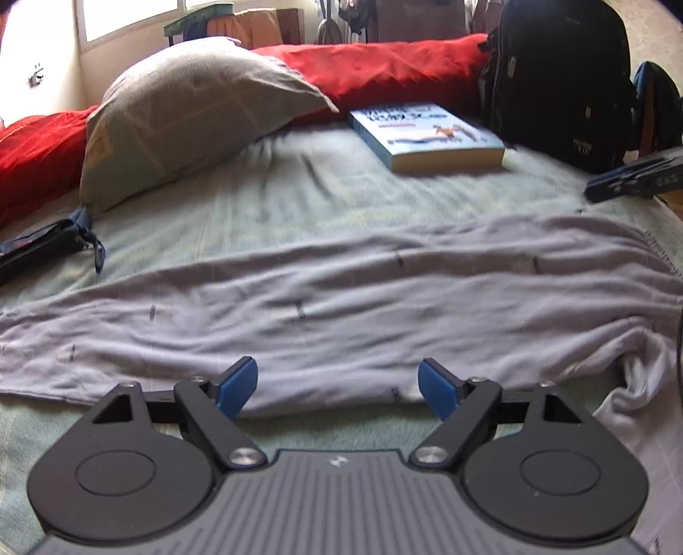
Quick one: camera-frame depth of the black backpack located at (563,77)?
38.6 cm
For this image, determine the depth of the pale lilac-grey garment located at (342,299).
22.3 cm
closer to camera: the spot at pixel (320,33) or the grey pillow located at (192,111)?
The grey pillow located at (192,111)
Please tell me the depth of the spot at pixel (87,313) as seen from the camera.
21.9 cm
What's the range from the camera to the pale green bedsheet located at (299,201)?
33.6 cm
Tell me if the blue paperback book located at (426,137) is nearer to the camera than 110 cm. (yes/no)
Yes
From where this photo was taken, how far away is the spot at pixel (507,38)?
40.4 cm
